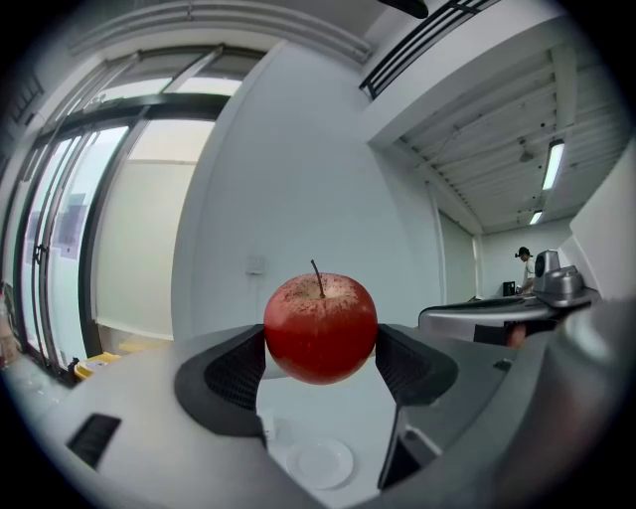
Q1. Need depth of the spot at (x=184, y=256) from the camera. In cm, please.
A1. around 50.4 centimeters

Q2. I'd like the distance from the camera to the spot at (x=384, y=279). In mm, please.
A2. around 988 millimeters

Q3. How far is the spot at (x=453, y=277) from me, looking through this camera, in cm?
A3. around 210.0 centimeters

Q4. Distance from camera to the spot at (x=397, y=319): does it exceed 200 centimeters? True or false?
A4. false

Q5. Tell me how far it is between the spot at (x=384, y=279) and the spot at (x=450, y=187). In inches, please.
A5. around 91.3 inches

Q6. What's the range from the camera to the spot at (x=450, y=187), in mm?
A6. around 1886 millimeters

